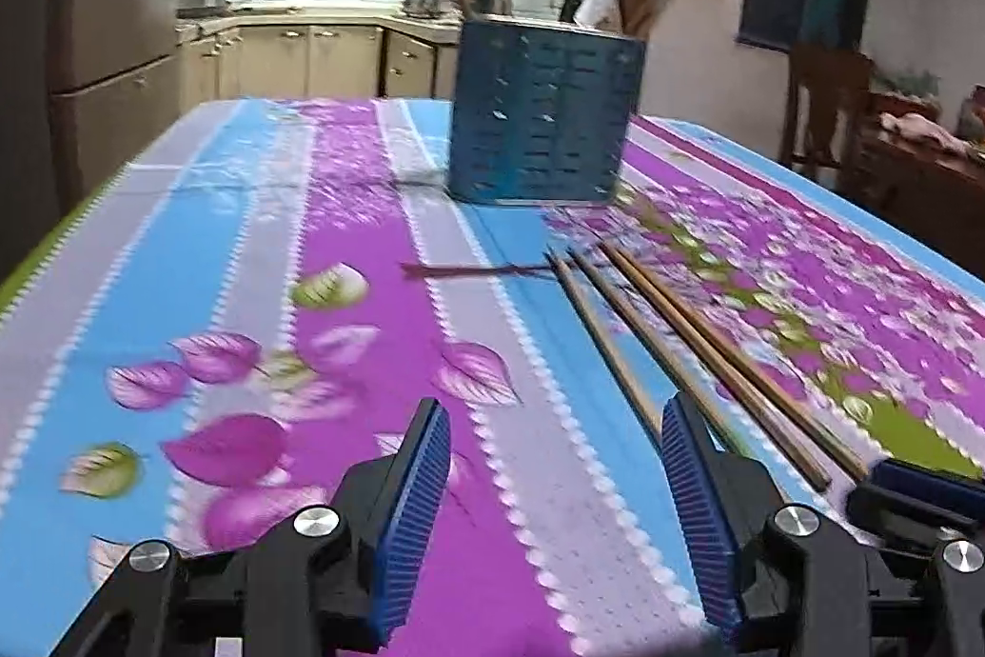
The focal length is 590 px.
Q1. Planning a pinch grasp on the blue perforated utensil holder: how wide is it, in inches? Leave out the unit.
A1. 5.5

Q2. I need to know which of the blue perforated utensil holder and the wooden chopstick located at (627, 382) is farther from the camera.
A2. blue perforated utensil holder

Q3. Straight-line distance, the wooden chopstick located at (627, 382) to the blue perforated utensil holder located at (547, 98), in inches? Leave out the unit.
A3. 9.8

